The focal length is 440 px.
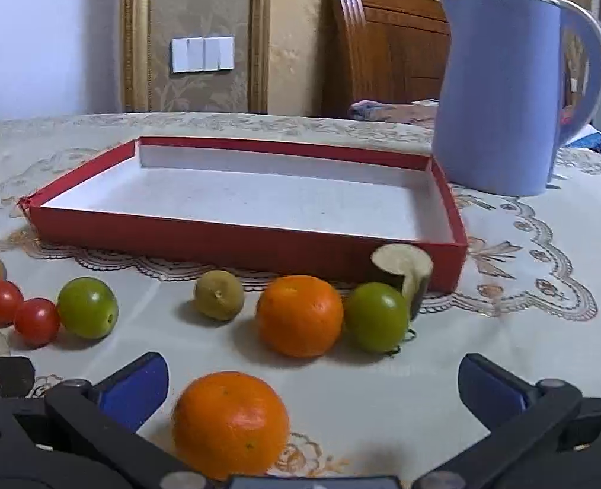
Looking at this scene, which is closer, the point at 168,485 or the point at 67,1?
the point at 168,485

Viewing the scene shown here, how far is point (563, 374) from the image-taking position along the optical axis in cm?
20.0

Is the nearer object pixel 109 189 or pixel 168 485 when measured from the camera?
pixel 168 485

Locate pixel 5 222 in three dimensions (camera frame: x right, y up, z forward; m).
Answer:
(-0.273, 0.021, 0.343)

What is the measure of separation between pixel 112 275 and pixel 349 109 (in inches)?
44.21

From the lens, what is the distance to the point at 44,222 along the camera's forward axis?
0.294m

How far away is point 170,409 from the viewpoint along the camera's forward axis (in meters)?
0.178

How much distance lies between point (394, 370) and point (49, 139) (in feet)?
2.143

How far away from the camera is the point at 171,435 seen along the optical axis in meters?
0.164

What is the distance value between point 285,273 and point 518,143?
31.3 cm

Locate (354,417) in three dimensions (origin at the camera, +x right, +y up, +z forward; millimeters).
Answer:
(24, -76, 183)

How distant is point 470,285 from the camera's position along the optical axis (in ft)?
0.925

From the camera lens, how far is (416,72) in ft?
4.757

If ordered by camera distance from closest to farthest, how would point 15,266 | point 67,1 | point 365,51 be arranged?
point 15,266, point 67,1, point 365,51

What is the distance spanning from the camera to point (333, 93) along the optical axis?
1344 mm

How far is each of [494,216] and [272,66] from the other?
103.3 cm

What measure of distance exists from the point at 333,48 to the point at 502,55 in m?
1.014

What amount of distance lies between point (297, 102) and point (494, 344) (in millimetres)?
1230

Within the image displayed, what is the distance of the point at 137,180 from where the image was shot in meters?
0.437

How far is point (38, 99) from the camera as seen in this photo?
941 mm

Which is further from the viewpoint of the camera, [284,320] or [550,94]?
[550,94]

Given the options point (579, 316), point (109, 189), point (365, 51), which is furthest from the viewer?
point (365, 51)

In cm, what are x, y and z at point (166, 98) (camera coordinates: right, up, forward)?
(-34.8, 37.6, 106.7)
